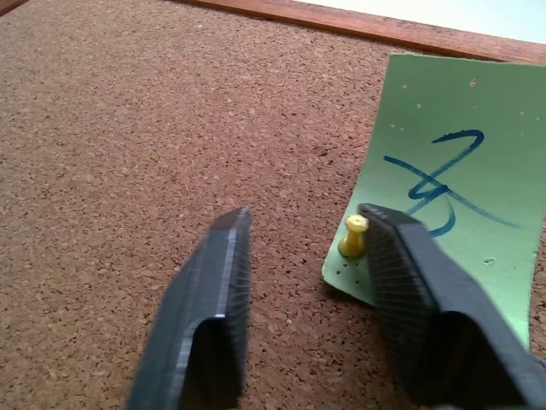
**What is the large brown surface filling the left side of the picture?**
It is a cork board.

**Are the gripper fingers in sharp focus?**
No, the gripper fingers look blurry.

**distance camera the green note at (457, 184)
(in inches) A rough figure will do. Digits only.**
4

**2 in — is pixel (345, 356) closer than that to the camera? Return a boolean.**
False

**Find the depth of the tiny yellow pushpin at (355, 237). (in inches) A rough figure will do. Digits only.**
4

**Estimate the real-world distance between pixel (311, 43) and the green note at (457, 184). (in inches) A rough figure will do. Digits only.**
4

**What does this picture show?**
A dark two-fingered gripper is close to a yellow pushpin in a green paper note on a wood-framed cork board.

